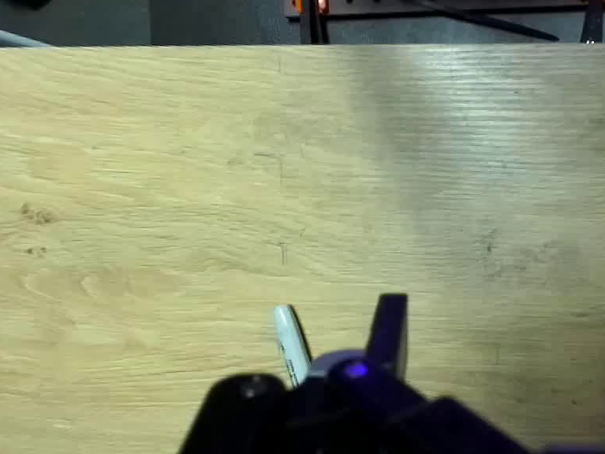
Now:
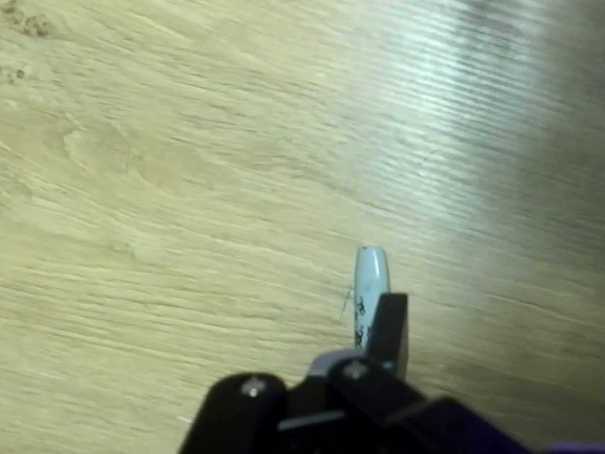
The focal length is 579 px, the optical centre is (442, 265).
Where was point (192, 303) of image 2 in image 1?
[187, 367]
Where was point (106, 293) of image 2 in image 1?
[135, 373]
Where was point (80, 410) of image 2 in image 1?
[144, 449]
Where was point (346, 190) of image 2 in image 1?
[257, 270]
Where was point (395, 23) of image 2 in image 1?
[253, 148]
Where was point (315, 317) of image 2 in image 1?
[263, 358]
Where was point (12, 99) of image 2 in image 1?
[44, 266]
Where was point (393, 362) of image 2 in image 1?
on the gripper
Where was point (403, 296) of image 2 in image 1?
on the gripper
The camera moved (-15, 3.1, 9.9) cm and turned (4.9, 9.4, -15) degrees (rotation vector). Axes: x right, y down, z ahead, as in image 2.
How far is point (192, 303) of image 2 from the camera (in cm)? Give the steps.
Same point in image 1: (187, 367)
Lens distortion: small
Corrected for the turn = (187, 367) rotated by (-4.9, -9.4, 15) degrees = (32, 340)
Shift in x = 32 - 192 = -160 px
Pixels from centre = 32 - 442 = -410 px
Depth = (focal length * move right - pixels from centre * move ahead) / shift = (579 * (-15) - (-410) * 9.9) / (-160) = (-8685 - (-4059)) / (-160) = -4626 / (-160) = 28.9 cm
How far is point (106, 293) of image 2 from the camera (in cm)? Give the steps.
Same point in image 1: (135, 373)
Lens distortion: small
Corrected for the turn = (135, 373) rotated by (-4.9, -9.4, 15) degrees = (-32, 332)
Shift in x = -32 - 106 = -138 px
Pixels from centre = -32 - 442 = -474 px
Depth = (focal length * move right - pixels from centre * move ahead) / shift = (579 * (-15) - (-474) * 9.9) / (-138) = (-8685 - (-4692.6)) / (-138) = -3992.4 / (-138) = 28.9 cm
